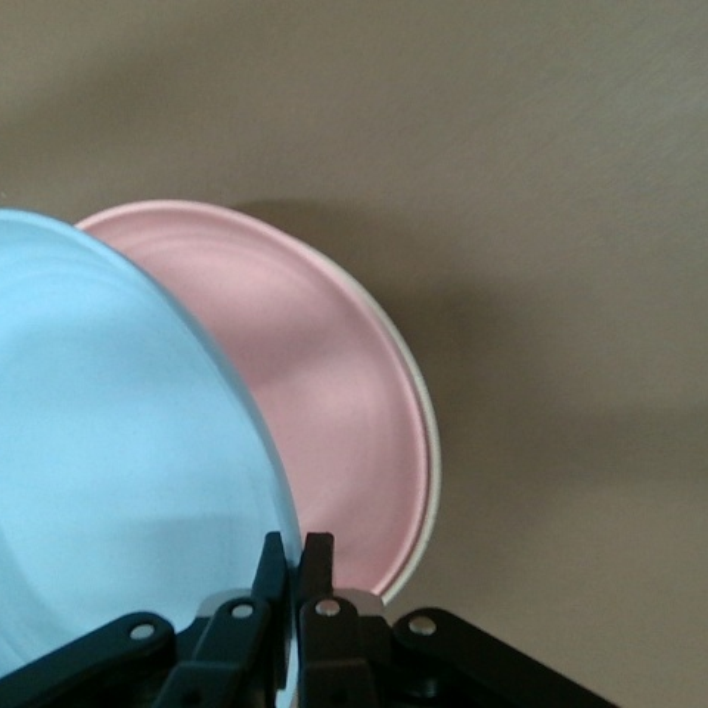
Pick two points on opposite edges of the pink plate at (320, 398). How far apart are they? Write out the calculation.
Actual span: about 16.7 cm
Edge pixels: (182, 201), (427, 543)
Span in pixels = sqrt((427 - 182)^2 + (543 - 201)^2) = 421 px
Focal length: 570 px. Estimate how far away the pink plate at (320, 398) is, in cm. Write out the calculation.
Depth = focal length * actual span / span in pixels = 570 * 16.7 / 421 = 22.6 cm
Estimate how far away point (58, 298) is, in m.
0.17
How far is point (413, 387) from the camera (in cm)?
22.0
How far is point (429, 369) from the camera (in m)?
0.23
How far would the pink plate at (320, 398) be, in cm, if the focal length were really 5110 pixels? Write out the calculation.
Depth = focal length * actual span / span in pixels = 5110 * 16.7 / 421 = 202.7 cm
